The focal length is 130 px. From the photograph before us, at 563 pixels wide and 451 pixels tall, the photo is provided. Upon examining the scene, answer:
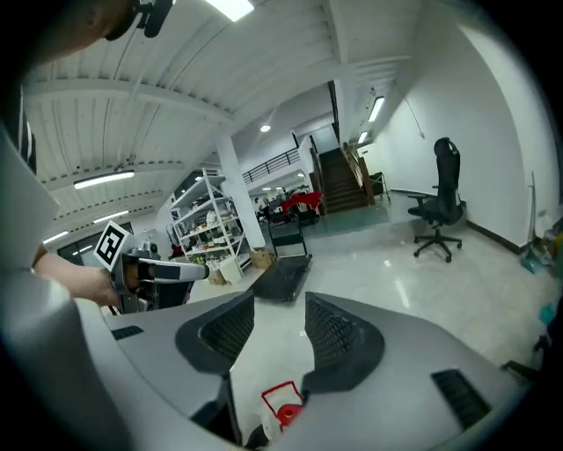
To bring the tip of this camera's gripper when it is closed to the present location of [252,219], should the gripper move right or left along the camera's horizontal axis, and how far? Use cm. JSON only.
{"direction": "left", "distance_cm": 50.7}

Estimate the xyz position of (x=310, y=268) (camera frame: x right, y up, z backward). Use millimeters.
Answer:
(444, -580, -1826)

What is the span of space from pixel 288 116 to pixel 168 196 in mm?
6726

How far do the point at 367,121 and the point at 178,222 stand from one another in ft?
20.339

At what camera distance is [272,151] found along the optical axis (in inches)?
311.26

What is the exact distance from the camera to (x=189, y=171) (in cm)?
297.9

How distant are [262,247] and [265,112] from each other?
2.381 metres

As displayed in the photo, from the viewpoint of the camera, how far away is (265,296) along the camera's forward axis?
4.225ft

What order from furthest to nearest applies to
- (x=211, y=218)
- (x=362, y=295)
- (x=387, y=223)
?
(x=211, y=218) → (x=387, y=223) → (x=362, y=295)

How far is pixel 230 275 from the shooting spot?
2.045m

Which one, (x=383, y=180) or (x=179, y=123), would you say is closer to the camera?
(x=179, y=123)

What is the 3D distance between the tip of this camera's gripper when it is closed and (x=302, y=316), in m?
1.234

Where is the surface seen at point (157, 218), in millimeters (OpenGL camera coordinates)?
(-5329, 413, -4568)

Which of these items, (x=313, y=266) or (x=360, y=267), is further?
(x=313, y=266)

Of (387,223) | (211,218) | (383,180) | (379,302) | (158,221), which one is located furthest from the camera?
(158,221)

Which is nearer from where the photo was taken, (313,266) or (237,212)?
(313,266)

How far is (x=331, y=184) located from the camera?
4.579 meters

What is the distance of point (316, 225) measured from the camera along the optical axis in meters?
3.057

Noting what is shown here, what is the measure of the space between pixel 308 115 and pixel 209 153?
244.19 inches

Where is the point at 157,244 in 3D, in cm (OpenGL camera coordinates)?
(-515.5, -71.6, -445.2)

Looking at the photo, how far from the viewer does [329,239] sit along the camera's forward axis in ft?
6.706

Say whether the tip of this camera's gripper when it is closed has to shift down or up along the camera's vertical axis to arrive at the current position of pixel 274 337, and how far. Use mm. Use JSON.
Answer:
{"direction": "down", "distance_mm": 860}

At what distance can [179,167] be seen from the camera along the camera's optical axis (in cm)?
274.5

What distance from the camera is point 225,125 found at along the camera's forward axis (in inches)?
80.19

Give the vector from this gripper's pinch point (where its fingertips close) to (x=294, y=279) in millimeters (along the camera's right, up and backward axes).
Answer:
(169, -531, -1324)

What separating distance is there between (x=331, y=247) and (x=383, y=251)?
78.4 cm

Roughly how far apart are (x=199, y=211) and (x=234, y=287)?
1713 mm
